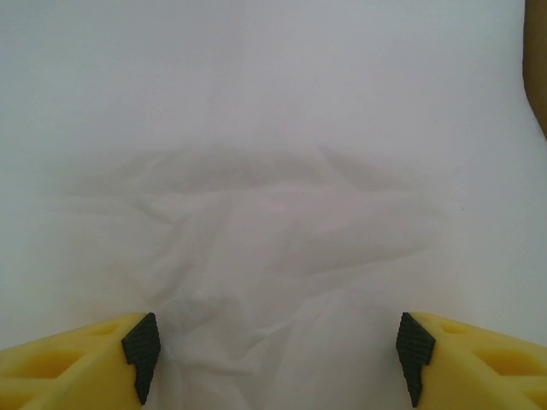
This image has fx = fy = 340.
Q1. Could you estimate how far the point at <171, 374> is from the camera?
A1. 96mm

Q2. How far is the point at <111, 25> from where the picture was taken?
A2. 116mm

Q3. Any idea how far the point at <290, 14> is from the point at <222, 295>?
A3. 99mm

